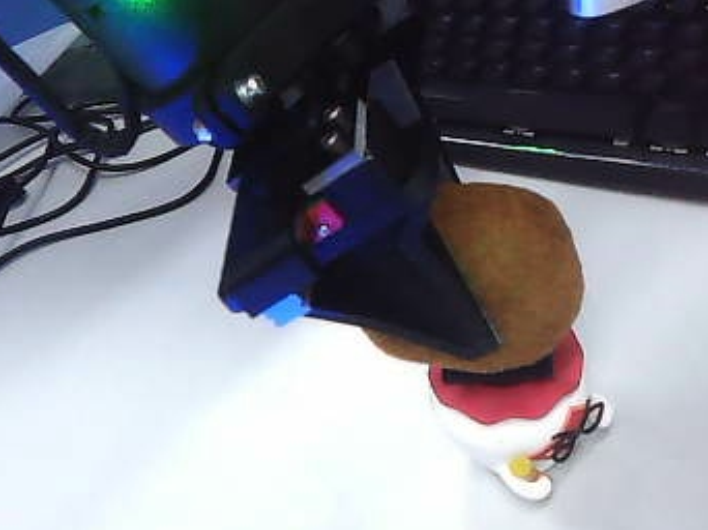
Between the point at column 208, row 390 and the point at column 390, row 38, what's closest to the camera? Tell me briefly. The point at column 390, row 38, it seems.
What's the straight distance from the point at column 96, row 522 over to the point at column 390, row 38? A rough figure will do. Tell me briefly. Looks like 221 millimetres.
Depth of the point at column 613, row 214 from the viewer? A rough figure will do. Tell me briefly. It's about 423 millimetres away.
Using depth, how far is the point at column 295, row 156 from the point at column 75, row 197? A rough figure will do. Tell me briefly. The distance is about 347 millimetres.
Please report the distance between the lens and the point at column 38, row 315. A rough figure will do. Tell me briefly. The point at column 38, row 315 sits about 462 millimetres away.
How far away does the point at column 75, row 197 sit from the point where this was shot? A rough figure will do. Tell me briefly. The point at column 75, row 197 sits about 531 millimetres away.
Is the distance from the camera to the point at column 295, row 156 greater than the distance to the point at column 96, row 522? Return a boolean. false
